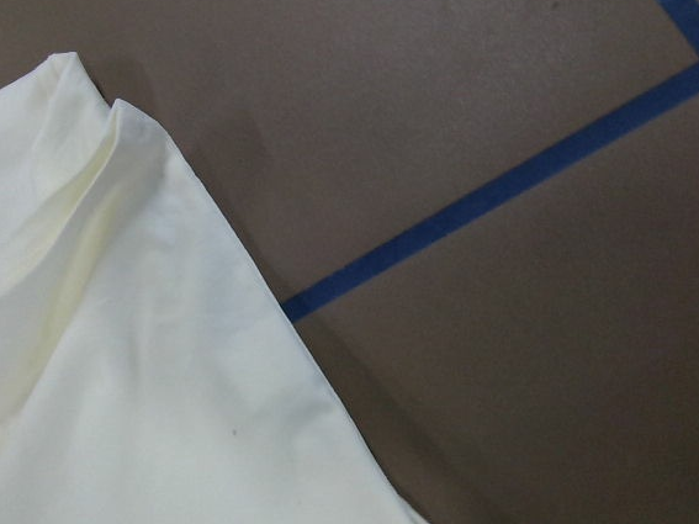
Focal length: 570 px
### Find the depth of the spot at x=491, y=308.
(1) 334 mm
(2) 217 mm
(2)

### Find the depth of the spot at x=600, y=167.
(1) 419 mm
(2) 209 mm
(2)

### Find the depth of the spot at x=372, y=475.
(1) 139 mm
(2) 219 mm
(2)

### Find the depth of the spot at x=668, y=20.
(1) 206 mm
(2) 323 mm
(1)

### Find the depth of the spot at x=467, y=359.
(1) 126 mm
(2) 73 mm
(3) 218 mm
(3)

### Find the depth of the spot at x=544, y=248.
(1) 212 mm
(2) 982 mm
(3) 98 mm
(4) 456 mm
(1)

